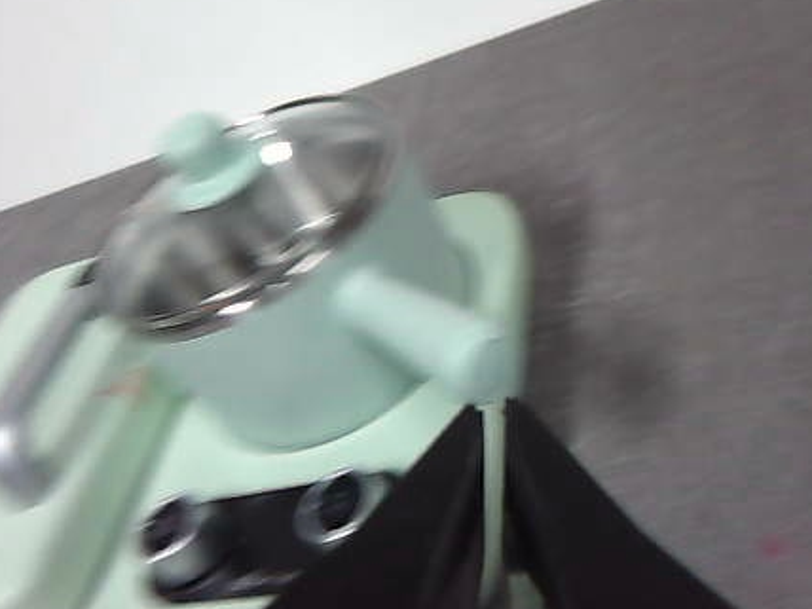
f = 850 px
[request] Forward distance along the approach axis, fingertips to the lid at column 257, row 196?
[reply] Approximately 268 millimeters
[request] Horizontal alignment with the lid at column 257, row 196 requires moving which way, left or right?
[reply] Left
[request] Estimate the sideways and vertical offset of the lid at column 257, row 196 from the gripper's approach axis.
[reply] 107 millimeters to the left and 57 millimeters down
